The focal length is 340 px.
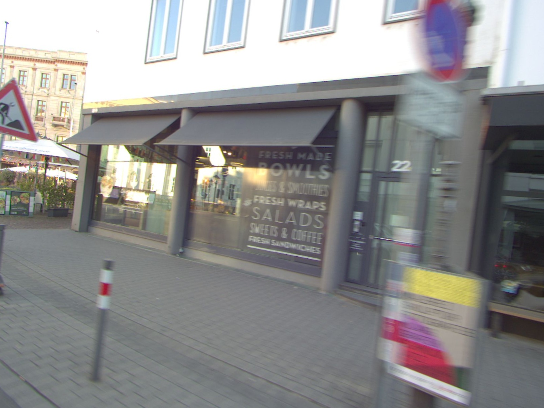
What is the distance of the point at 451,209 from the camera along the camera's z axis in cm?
268

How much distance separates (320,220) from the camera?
7.41 meters

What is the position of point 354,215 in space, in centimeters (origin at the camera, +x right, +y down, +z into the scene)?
(173, 23, 717)

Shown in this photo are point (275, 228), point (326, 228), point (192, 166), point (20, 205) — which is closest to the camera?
point (326, 228)

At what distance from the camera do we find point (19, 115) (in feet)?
14.7

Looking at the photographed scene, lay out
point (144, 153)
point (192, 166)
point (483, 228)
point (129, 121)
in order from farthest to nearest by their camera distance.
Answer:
point (144, 153)
point (129, 121)
point (192, 166)
point (483, 228)

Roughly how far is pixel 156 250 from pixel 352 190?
579cm

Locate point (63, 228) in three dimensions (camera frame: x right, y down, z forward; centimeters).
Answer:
(-718, 81, 1119)

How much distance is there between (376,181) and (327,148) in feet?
4.07

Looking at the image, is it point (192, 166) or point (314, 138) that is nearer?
point (314, 138)

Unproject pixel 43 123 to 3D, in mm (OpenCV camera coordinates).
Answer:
(-28390, -9547, 40654)

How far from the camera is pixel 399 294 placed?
6613 millimetres

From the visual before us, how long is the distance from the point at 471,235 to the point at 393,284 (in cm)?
172

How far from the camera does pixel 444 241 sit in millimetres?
2684

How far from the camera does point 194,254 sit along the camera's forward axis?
8.90 metres

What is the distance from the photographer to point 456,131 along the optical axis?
1666 mm

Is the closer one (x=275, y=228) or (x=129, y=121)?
(x=275, y=228)

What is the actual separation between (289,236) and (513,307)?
4.18m

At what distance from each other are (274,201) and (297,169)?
0.89m

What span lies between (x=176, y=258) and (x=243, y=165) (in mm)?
3388

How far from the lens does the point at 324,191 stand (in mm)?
7420

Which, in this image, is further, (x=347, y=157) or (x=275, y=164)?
(x=275, y=164)

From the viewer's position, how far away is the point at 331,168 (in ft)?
23.5
